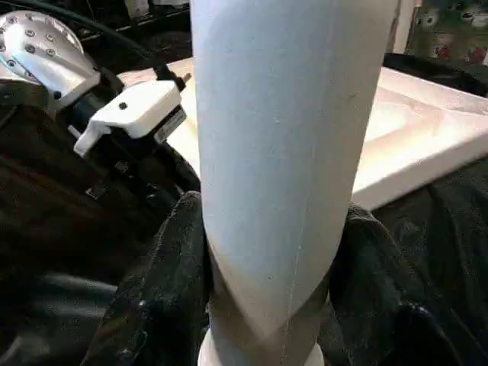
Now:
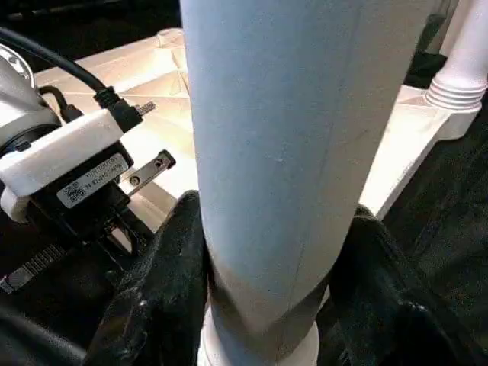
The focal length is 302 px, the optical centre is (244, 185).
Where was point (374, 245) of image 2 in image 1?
on the gripper
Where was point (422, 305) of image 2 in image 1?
on the gripper
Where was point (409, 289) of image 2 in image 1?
on the gripper
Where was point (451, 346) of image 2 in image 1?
on the gripper
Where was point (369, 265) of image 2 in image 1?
on the gripper
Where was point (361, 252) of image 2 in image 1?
on the gripper
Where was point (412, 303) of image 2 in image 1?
on the gripper
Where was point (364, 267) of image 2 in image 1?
on the gripper
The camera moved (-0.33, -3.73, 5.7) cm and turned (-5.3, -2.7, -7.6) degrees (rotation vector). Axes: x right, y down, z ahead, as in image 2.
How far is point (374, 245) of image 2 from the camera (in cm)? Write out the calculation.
Same point in image 1: it moves with the camera, so can't triangulate
Depth by eye ≈ 6.8 cm
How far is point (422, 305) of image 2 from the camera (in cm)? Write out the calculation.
Same point in image 1: it moves with the camera, so can't triangulate
Depth by eye ≈ 5.4 cm
